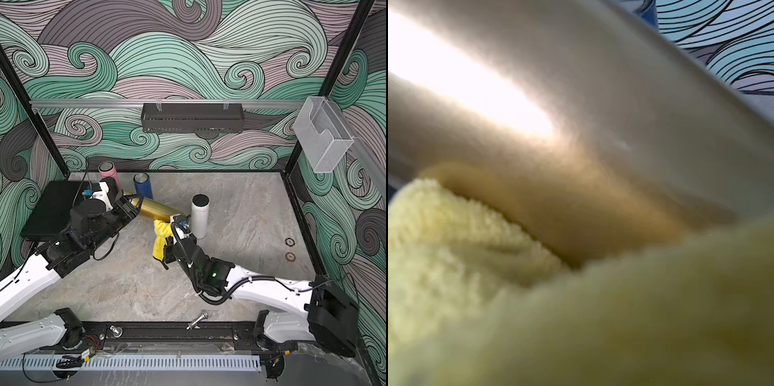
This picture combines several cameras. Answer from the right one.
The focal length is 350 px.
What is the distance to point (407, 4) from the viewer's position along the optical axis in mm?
80

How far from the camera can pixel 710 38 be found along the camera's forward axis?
551 mm

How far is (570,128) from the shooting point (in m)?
0.079

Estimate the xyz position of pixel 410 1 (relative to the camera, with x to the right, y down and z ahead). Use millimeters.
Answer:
(-36, -39, 80)

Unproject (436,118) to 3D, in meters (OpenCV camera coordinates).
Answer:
(-0.031, -0.015, 0.081)

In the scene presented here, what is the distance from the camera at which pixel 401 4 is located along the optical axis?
3.15 inches

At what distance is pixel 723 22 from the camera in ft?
1.729

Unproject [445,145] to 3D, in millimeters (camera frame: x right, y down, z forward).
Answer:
(-30, -10, 81)

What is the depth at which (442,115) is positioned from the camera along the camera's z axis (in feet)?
0.264

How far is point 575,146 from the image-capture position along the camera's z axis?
7.8 centimetres

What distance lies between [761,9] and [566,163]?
546 mm

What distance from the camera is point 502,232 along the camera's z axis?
3.12 inches

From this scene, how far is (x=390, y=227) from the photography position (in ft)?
0.256
